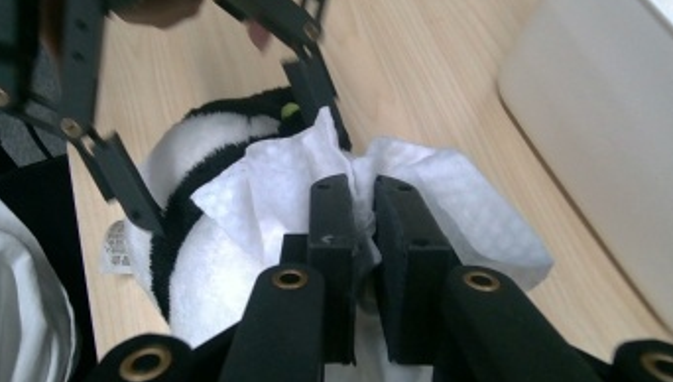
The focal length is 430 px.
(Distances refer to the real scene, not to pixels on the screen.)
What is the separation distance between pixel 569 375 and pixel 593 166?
0.27 metres

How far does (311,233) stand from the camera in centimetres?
7.6

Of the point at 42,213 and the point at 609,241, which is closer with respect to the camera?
the point at 609,241

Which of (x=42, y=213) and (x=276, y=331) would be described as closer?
(x=276, y=331)

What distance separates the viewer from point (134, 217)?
0.16 metres

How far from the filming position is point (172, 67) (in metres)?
0.35

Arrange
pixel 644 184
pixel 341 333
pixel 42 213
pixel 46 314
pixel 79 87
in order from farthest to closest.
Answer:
1. pixel 42 213
2. pixel 46 314
3. pixel 644 184
4. pixel 79 87
5. pixel 341 333

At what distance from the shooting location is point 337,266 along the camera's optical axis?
0.241 feet

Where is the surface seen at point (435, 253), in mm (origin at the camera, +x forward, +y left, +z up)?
(72, -16, -10)

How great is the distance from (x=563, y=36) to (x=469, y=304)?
0.25 meters

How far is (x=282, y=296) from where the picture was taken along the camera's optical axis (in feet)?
0.21

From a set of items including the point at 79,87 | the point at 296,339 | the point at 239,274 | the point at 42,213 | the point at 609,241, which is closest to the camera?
the point at 296,339

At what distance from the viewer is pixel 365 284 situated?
92 mm

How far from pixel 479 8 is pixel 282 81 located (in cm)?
19.5

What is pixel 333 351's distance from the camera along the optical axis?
3.02 inches

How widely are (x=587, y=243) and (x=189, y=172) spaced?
0.911 ft

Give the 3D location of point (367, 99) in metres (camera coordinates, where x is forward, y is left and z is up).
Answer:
(0.350, -0.025, 0.075)

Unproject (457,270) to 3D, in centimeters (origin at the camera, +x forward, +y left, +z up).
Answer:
(7.1, -2.0, -1.3)

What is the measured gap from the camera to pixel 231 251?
0.12 metres

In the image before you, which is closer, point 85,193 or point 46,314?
point 85,193

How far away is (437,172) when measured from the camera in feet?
0.37

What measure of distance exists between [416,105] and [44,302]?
0.34 metres

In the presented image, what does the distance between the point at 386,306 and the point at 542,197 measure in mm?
281
